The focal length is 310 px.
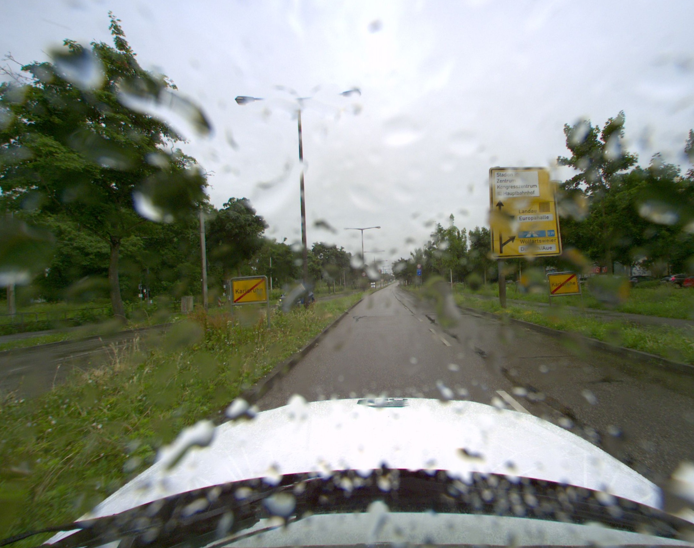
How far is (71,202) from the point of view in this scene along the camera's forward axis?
1423 centimetres

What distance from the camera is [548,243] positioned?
43.5ft

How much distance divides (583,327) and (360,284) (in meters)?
39.9

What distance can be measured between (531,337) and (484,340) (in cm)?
166

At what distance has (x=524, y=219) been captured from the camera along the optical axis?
13675 mm

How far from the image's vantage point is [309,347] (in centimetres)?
729

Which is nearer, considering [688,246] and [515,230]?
[515,230]

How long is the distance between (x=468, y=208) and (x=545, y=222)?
3.51 m

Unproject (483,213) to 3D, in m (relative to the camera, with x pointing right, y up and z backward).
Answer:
(6.59, 2.85, -14.29)

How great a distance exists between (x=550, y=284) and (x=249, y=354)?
8737mm

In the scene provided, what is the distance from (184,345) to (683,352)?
922 cm

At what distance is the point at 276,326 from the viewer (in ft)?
28.8

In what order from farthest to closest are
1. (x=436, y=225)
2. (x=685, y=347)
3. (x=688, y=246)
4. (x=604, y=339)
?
(x=436, y=225), (x=688, y=246), (x=604, y=339), (x=685, y=347)

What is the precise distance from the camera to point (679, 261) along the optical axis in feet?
107

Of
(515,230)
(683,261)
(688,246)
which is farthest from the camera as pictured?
(683,261)

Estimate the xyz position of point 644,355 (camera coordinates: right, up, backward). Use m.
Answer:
(5.64, -1.52, -5.26)

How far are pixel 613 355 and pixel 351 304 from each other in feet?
50.9

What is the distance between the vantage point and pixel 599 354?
6.81 metres

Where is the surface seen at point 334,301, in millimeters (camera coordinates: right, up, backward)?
(-866, -2092, -24095)

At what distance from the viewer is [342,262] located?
60247 millimetres

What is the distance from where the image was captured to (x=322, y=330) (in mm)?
9586

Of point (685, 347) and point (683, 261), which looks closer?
point (685, 347)

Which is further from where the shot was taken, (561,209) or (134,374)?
(561,209)
